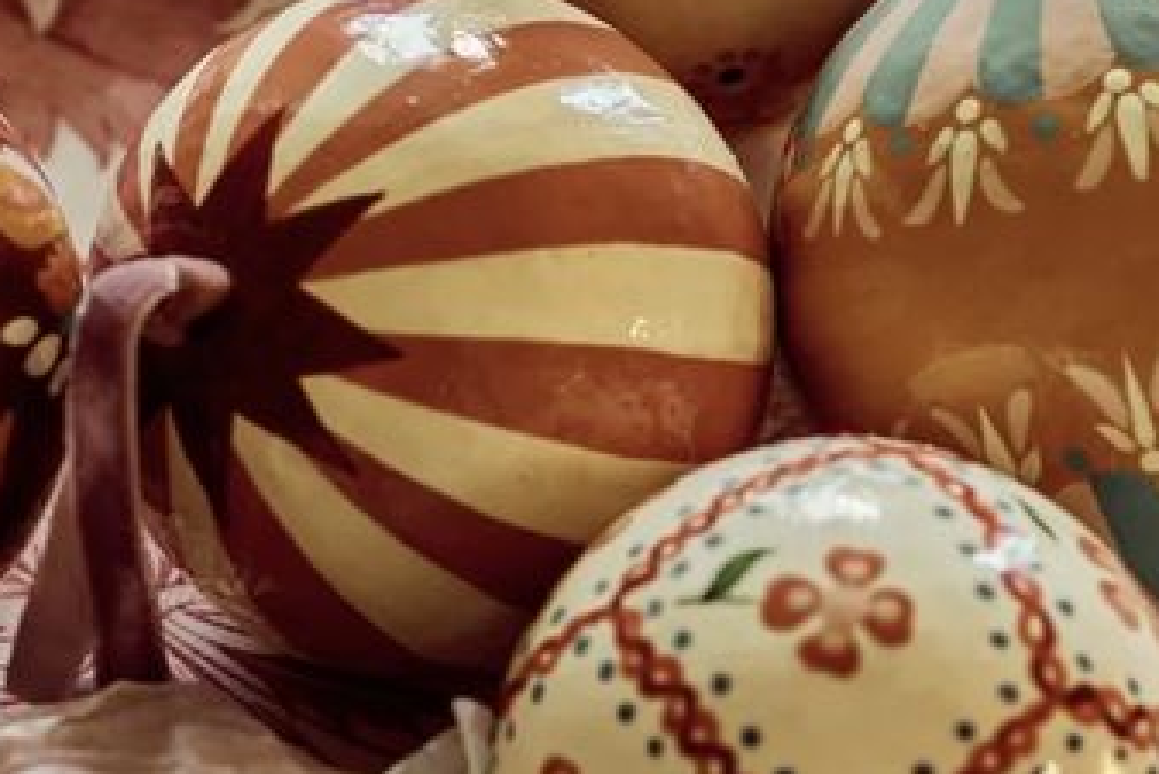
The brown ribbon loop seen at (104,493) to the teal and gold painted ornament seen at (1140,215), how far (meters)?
Approx. 0.116 meters
